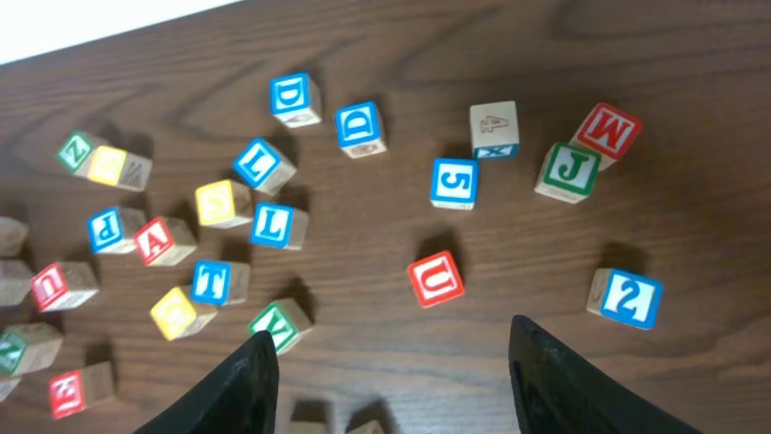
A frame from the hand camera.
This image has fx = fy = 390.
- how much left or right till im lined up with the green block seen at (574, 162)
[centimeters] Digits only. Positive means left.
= -12.3
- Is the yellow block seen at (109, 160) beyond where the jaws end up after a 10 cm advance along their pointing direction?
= Yes
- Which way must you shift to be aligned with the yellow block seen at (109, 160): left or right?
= left
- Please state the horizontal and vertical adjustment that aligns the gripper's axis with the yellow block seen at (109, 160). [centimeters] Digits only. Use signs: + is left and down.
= 23.1, 2.3
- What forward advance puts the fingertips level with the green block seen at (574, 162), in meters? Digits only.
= 0.172
